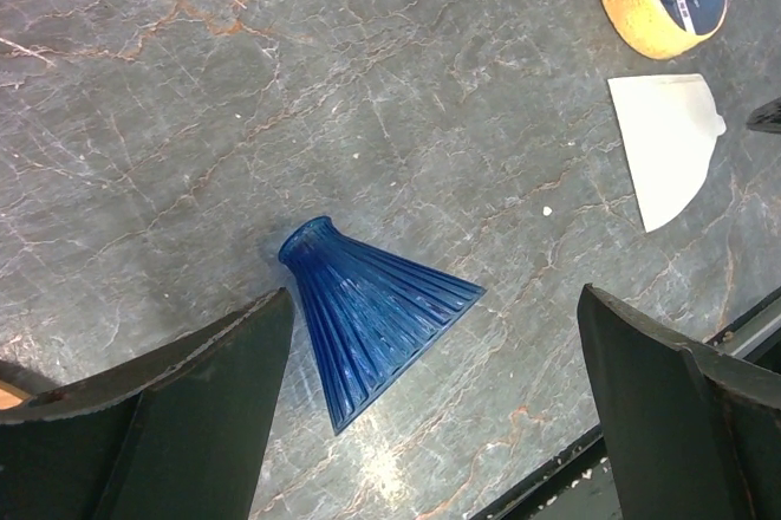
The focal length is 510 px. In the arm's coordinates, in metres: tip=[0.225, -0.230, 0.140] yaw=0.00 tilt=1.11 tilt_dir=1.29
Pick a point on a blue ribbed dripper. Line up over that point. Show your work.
Blue ribbed dripper: at (376, 307)
Spot straight below the gripper: (349, 306)
Error right in the picture ~ 0.009 m
Error up in the picture ~ -0.001 m
Picture right, in the arm's axes = (cos(yaw), sin(yaw)) = (cos(0.00), sin(0.00)) = (1.000, 0.000)
Picture up, in the arm's axes = (-sin(yaw), cos(yaw)) = (0.000, 1.000)
Move = error right * picture right + error up * picture up = 0.009 * (1.000, 0.000) + (-0.001) * (0.000, 1.000) = (0.009, -0.001) m
New position = tip + move = (0.225, -0.230) + (0.009, -0.001) = (0.234, -0.231) m
Distance to move = sqrt(0.009**2 + (-0.001)**2) = 0.009 m
Already lined up (within 0.02 m)? 0.009 < 0.02, so yes
